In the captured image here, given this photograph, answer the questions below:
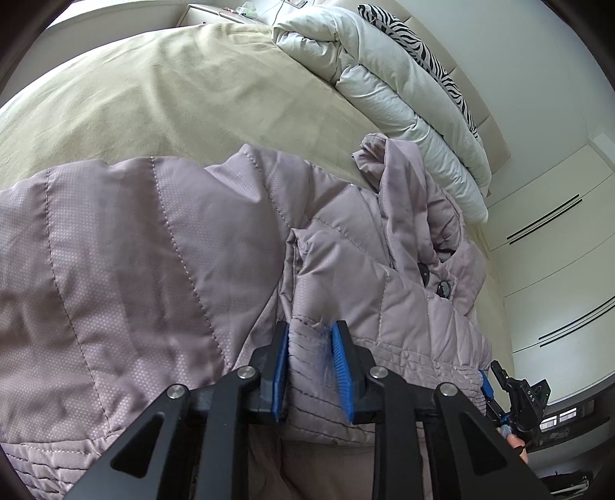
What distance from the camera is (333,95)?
445 mm

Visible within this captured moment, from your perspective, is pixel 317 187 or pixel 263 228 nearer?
pixel 263 228

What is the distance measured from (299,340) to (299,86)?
0.434 meters

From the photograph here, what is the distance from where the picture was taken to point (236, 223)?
11.4 centimetres

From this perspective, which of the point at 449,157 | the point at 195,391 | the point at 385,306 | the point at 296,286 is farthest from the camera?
the point at 449,157

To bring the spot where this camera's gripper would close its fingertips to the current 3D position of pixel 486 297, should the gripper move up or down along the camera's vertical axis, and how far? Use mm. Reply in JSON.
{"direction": "down", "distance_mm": 65}

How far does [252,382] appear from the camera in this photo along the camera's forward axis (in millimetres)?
72

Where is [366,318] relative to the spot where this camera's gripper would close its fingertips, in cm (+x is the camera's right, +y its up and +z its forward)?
(3.5, 0.4, 0.3)

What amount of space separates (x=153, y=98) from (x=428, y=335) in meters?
0.295

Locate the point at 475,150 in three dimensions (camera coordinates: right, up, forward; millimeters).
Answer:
(554, 382, 565)

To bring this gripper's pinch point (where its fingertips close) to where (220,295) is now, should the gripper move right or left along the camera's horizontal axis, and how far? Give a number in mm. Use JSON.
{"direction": "left", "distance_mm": 39}

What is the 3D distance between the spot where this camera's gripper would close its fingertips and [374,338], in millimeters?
40

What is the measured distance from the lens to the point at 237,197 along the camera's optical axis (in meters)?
0.118

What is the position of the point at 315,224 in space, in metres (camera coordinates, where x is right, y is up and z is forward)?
(0.005, 0.028, 0.155)

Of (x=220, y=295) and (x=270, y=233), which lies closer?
(x=220, y=295)

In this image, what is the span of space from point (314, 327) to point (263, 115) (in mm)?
235

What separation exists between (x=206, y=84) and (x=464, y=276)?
39.7 cm

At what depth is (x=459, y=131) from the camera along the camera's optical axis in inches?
20.80

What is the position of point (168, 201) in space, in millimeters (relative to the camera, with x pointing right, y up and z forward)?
(-68, 31, 98)

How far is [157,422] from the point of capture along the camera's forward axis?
0.050m

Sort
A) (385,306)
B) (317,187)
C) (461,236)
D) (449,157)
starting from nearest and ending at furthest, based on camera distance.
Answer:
(385,306) → (317,187) → (461,236) → (449,157)

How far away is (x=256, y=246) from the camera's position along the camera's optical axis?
0.386ft

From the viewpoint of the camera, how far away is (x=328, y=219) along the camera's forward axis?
6.62 inches

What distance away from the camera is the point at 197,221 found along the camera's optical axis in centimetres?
10.3

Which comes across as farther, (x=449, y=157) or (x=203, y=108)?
(x=449, y=157)

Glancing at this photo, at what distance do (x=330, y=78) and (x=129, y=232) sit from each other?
0.676 meters

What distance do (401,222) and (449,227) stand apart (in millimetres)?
149
